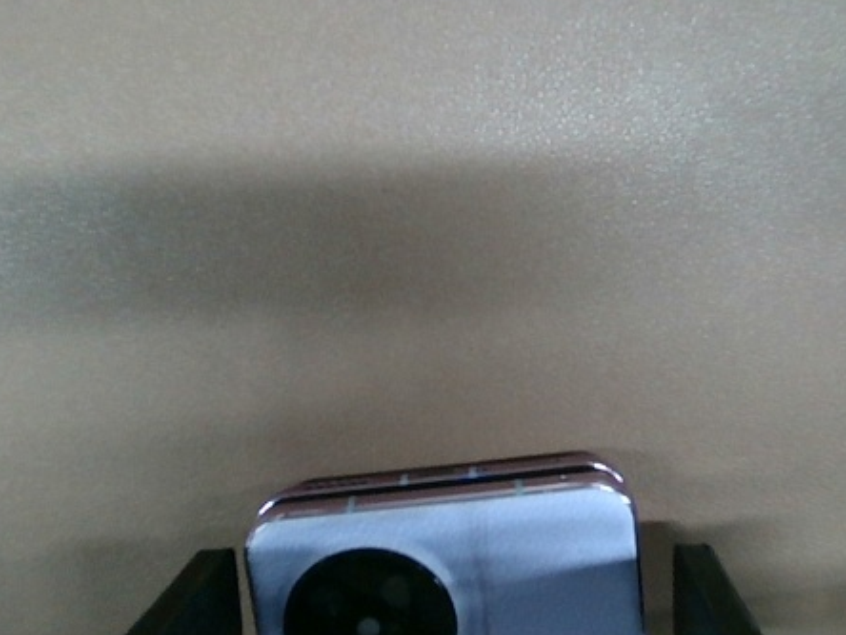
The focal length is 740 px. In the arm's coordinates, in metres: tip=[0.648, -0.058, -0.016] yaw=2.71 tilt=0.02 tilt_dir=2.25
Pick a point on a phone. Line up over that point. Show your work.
Phone: pixel (448, 603)
Spot straight below the gripper: (457, 559)
Offset right in the picture ≈ 0.000 m
Offset up in the picture ≈ 0.005 m, after correcting for the viewing angle (in raw pixels, the point is below the landing spot)
Picture right, in the arm's axes = (cos(yaw), sin(yaw)) = (cos(2.71), sin(2.71)) = (-0.908, 0.418)
Picture up, in the arm's axes = (-sin(yaw), cos(yaw)) = (-0.418, -0.908)
Move = offset right × picture right + offset up × picture up = 0.000 × (-0.908, 0.418) + 0.005 × (-0.418, -0.908) = (-0.002, -0.005) m
Goal = tip + move = (0.648, -0.058) + (-0.002, -0.005) = (0.646, -0.063) m
Length of the move = √((-0.002)² + (-0.005)²) = 0.005 m
Lined up before moving (within 0.02 m)? 0.005 < 0.02, so yes
